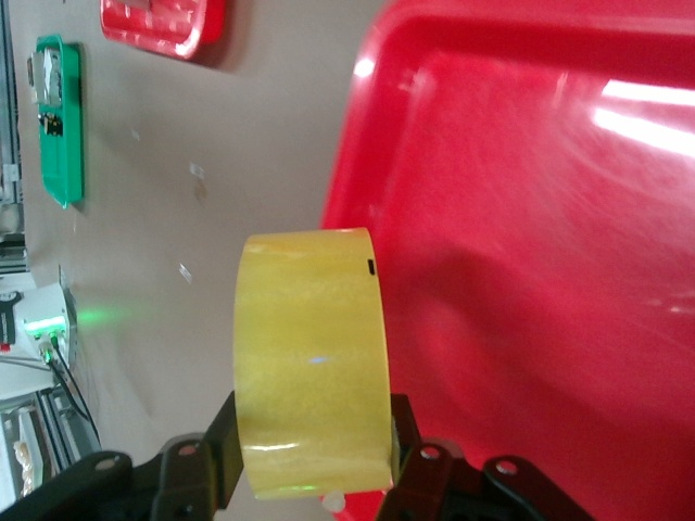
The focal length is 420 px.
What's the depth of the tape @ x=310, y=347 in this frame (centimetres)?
The depth is 12.8 cm.
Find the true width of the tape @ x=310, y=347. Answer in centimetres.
I'd estimate 4.7 cm.
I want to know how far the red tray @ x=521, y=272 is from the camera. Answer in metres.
It's about 0.212 m away.
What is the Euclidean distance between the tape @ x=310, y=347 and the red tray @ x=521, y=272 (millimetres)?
131 mm
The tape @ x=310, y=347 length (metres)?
About 0.091 m.
